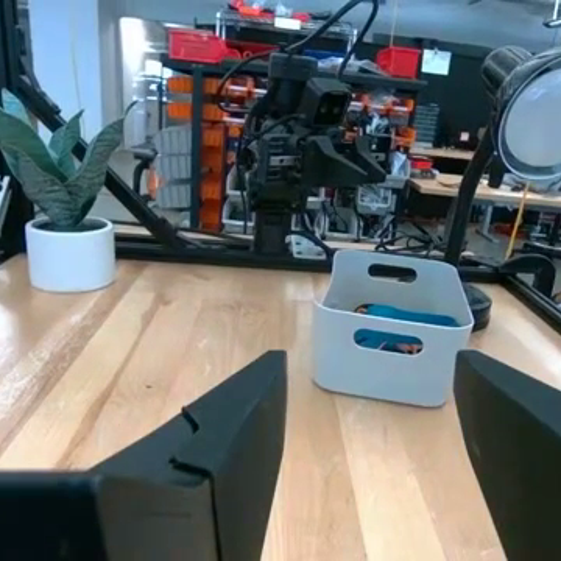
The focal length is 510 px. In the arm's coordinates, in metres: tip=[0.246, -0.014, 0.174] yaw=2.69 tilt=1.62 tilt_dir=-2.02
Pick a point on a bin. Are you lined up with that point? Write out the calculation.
Bin: pixel (388, 337)
Where the gripper would land if lowered vertically: below the image
Offset right in the image ≈ 0.057 m
Offset up in the image ≈ 0.299 m
Image right, in the arm's axes = (cos(yaw), sin(yaw)) = (cos(2.69), sin(2.69)) = (-0.900, 0.436)
Image up, in the arm's axes = (-sin(yaw), cos(yaw)) = (-0.436, -0.900)
Move = offset right · image right + offset up · image up = 0.057 · (-0.900, 0.436) + 0.299 · (-0.436, -0.900) = (-0.182, -0.244) m
Target = tip + move = (0.246, -0.014) + (-0.182, -0.244) = (0.064, -0.258) m
Distance to move = √((-0.182)² + (-0.244)²) = 0.304 m
Lined up (within 0.02 m)? 0.304 ≥ 0.02, so no
